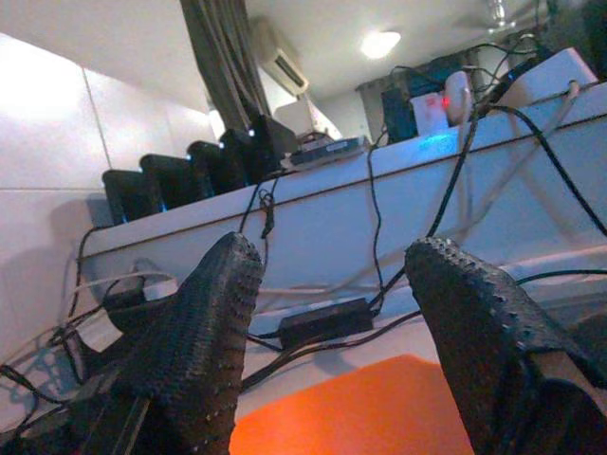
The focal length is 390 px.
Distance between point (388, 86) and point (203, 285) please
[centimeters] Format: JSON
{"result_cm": 56.8}
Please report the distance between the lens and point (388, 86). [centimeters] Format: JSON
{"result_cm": 57.7}
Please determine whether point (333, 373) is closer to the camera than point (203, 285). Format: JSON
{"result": false}
